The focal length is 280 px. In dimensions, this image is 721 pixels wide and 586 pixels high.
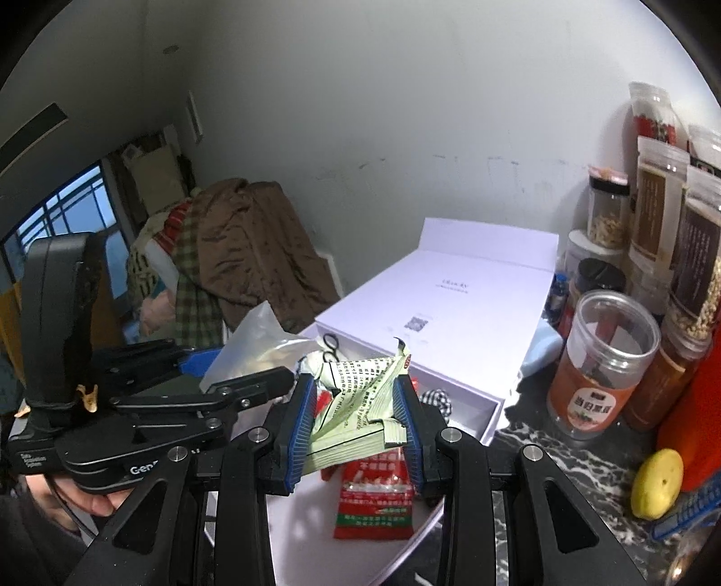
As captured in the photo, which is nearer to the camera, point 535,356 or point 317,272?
point 535,356

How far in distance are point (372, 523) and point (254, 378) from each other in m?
0.135

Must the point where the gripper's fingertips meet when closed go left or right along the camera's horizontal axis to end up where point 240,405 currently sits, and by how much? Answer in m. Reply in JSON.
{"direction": "left", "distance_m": 0.060}

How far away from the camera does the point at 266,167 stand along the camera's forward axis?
899 millimetres

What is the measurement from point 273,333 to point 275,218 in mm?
673

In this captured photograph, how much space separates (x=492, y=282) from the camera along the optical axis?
1.007 ft

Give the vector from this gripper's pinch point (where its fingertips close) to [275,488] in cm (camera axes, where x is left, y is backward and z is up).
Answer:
(2.4, 6.5, -1.5)

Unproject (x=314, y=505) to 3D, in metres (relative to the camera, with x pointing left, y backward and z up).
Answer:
(0.035, -0.191, -0.168)

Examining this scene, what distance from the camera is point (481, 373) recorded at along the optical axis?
0.204 meters

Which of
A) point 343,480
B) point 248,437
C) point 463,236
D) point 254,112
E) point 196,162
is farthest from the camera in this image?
point 196,162

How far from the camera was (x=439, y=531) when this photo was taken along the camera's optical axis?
15.4 cm

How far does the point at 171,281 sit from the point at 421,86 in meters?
0.742

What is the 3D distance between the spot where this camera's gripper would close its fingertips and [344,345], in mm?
167

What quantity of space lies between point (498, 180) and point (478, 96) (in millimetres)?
136

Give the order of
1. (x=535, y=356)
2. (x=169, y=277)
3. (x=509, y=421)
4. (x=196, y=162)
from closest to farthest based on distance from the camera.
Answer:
(x=509, y=421), (x=535, y=356), (x=169, y=277), (x=196, y=162)

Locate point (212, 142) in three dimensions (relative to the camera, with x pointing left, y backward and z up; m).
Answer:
(0.853, -1.269, 0.980)

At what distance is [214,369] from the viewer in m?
0.169

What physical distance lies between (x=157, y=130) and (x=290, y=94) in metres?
2.816

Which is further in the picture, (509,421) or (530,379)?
(530,379)

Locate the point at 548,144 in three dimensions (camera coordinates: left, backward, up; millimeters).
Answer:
(-256, -255, 218)

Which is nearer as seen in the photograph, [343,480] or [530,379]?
[343,480]

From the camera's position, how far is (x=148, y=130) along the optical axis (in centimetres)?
187.7

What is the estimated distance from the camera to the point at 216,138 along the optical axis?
3.887 ft

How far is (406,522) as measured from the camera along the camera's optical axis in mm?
155

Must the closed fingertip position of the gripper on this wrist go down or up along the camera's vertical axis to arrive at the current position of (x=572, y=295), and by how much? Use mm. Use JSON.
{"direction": "up", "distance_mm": 50}

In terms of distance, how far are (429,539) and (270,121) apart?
40.31 inches

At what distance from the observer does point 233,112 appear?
0.878m
